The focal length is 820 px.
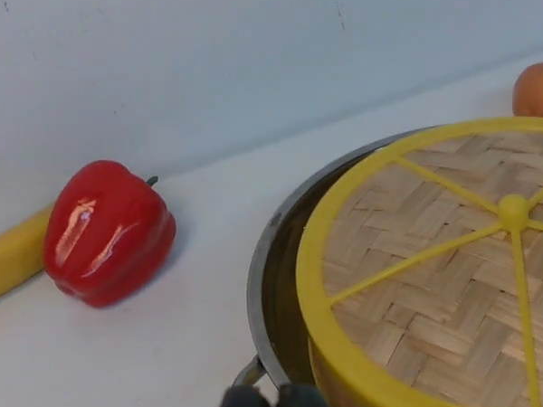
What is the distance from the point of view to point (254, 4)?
22.64 inches

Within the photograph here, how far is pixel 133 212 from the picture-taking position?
503 millimetres

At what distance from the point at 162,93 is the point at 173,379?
213 millimetres

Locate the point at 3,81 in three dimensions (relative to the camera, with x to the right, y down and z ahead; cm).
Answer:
(-17.3, -7.8, 53.0)

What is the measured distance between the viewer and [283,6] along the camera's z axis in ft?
1.926

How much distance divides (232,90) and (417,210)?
0.209m

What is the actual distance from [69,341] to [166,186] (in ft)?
0.527

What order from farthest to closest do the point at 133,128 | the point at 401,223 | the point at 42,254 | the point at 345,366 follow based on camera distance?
the point at 133,128
the point at 42,254
the point at 401,223
the point at 345,366

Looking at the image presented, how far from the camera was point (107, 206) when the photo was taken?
502mm

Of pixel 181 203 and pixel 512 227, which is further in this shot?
pixel 181 203

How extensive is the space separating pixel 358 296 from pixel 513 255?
0.080 m

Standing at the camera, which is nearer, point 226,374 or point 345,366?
point 345,366

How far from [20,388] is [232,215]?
7.43 inches

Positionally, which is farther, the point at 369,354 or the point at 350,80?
the point at 350,80

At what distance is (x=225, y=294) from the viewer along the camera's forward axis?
0.524 metres

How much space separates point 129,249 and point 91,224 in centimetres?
2.8

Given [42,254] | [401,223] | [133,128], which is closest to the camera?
[401,223]

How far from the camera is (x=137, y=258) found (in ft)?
1.672

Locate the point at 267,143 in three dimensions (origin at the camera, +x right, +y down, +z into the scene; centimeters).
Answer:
(-0.3, -4.8, 65.2)

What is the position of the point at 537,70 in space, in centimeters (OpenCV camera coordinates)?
(20.0, -10.0, 62.9)

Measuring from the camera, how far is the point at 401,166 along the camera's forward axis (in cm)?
48.0

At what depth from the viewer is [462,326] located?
38.9 cm

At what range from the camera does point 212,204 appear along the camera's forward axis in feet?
1.951
